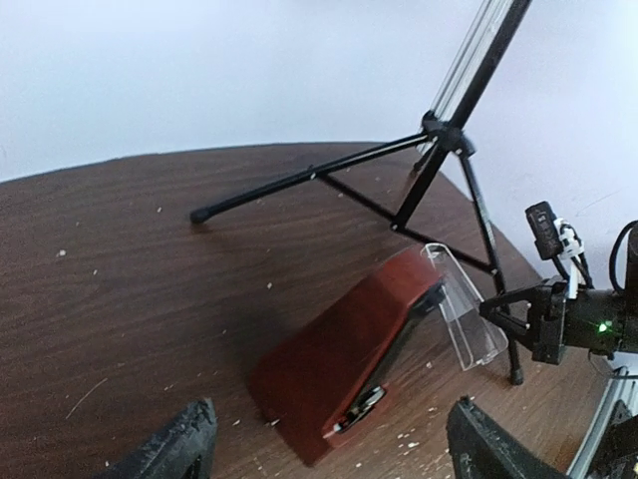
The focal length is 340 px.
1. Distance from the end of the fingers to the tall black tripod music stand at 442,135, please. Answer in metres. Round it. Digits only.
0.35
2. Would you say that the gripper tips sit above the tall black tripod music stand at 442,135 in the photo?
no
